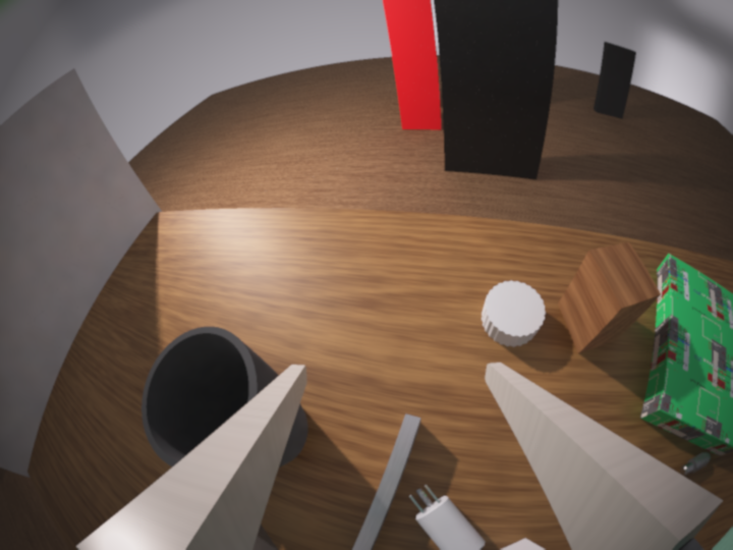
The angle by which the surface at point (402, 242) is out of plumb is 90°.
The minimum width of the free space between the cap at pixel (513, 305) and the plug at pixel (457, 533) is 13.3 cm.
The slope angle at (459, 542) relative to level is 0°.
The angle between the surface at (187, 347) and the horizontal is 90°.
